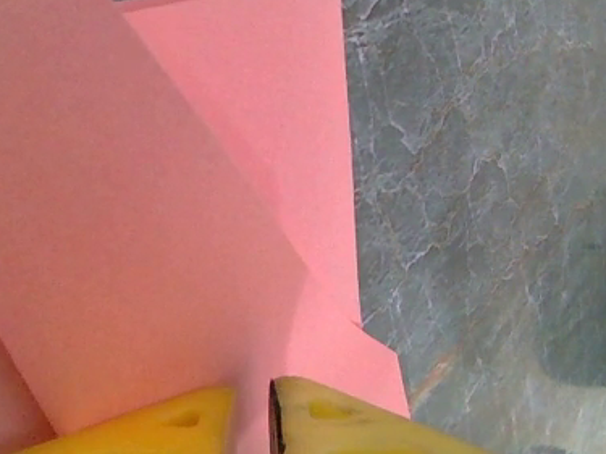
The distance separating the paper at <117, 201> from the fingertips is 0.040 m.
